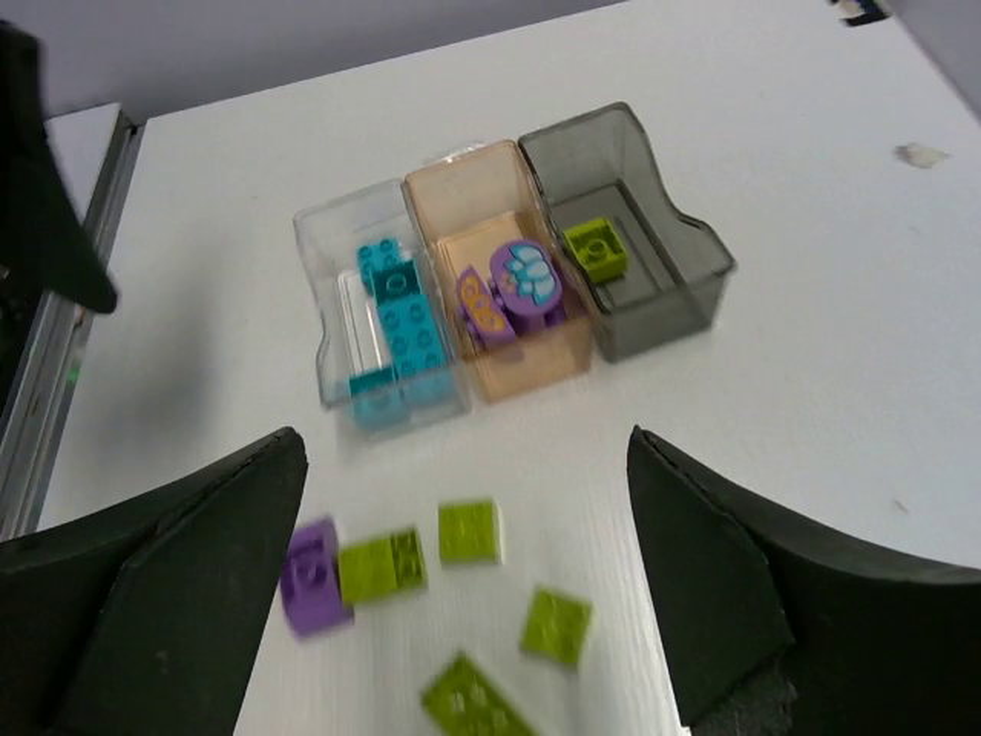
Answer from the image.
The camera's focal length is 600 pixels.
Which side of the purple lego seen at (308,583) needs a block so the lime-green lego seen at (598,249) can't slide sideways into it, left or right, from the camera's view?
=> right
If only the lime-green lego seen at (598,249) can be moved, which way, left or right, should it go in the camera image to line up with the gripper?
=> left
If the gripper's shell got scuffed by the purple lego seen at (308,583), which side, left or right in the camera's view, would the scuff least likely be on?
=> right
